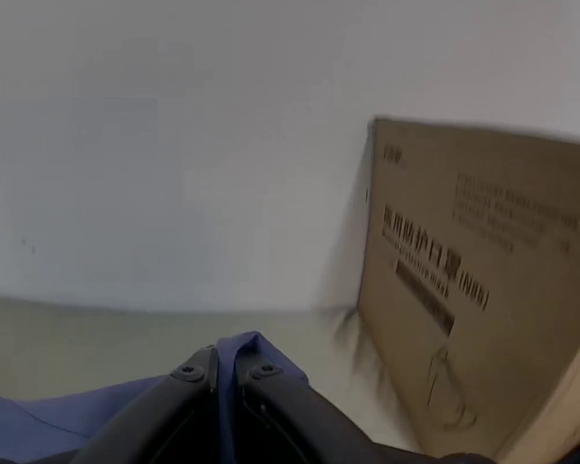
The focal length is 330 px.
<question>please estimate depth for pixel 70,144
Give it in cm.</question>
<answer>64.7cm.</answer>
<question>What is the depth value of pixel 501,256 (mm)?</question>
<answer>340mm.</answer>
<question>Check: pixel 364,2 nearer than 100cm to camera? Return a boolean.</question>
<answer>True</answer>
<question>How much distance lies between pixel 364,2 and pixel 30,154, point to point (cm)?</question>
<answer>91.1cm.</answer>
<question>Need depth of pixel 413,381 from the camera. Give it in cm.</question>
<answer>52.8cm.</answer>
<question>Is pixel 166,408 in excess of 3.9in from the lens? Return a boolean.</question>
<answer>False</answer>
